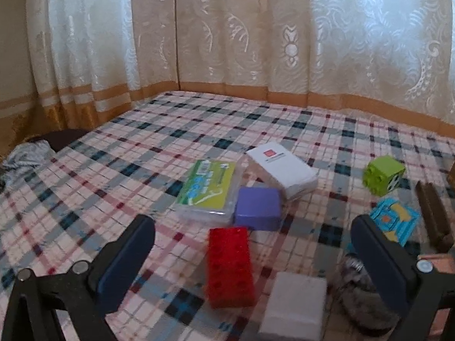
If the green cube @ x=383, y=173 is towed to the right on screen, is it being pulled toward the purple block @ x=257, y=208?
No.

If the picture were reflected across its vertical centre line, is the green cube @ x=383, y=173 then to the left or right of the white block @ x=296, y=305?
Left.

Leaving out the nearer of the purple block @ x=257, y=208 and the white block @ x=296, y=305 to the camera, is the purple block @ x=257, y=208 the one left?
Yes.

